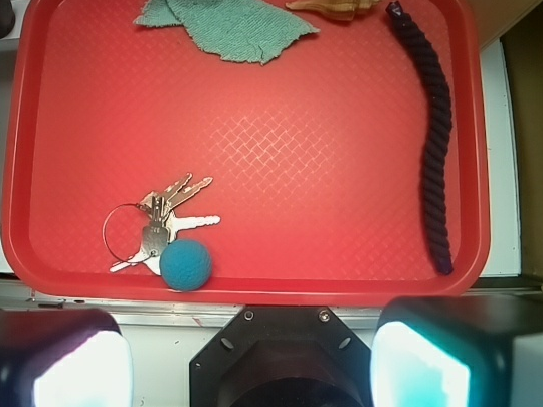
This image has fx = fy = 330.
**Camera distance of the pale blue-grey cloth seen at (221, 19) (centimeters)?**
Approximately 31.0 centimeters.

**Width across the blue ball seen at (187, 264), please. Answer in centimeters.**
Approximately 4.3 centimeters.

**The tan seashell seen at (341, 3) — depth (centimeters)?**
Approximately 30.0 centimeters.

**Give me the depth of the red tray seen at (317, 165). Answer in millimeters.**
Approximately 302 millimeters.

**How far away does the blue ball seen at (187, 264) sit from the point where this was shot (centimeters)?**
Approximately 26.9 centimeters.

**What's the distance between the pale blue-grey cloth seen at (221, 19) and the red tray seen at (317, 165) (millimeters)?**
Approximately 166 millimeters.

